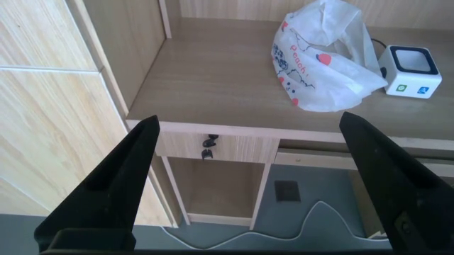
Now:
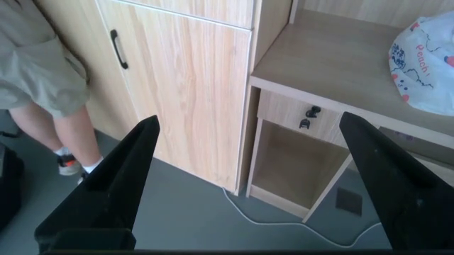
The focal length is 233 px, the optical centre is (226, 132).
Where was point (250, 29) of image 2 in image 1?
[98, 70]
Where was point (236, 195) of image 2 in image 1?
[176, 227]
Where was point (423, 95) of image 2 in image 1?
[309, 96]
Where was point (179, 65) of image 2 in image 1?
[34, 125]
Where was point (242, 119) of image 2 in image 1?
hidden
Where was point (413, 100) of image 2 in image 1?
[303, 103]
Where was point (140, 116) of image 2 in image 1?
[21, 186]
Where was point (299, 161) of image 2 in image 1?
[230, 169]
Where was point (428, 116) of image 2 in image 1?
[319, 116]
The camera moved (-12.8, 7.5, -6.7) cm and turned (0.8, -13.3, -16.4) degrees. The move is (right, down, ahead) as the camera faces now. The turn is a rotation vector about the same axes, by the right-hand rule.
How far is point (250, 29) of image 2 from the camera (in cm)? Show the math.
Same point in image 1: (98, 70)
Lens distortion: small
With the camera's turn undone = (98, 70) rotated by (-0.8, 13.3, 16.4) degrees = (181, 55)
Parallax in x = 181 − 250 = -69 px
Pixels from centre = 181 − 226 = -45 px
Depth = (focal length × move right − pixels from centre × move ahead) ÷ parallax = (233 × (-12.8) − (-45) × (-6.7)) ÷ (-69) = (-2982.4 − 301.5) ÷ (-69) = -3283.9 ÷ (-69) = 47.6 cm
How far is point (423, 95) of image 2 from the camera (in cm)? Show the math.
Same point in image 1: (309, 96)
Lens distortion: small
With the camera's turn undone = (309, 96) rotated by (-0.8, 13.3, 16.4) degrees = (383, 131)
Parallax in x = 383 − 423 = -40 px
Pixels from centre = 383 − 226 = 157 px
Depth = (focal length × move right − pixels from centre × move ahead) ÷ parallax = (233 × (-12.8) − 157 × (-6.7)) ÷ (-40) = (-2982.4 − (-1051.9)) ÷ (-40) = -1930.5 ÷ (-40) = 48.3 cm
